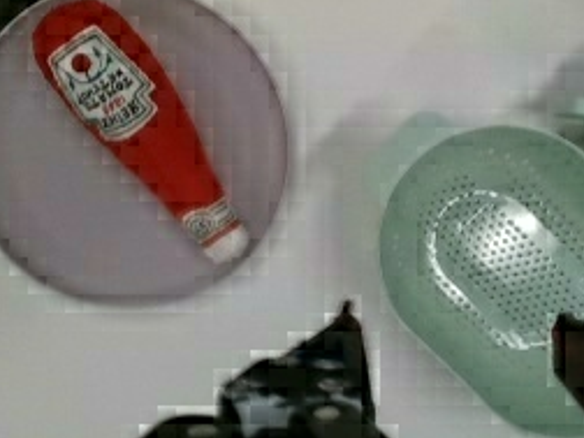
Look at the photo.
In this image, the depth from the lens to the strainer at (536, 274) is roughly 536 mm.
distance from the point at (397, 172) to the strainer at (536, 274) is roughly 131 mm
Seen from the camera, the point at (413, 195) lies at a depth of 524 mm.
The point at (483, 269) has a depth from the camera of 539 mm.
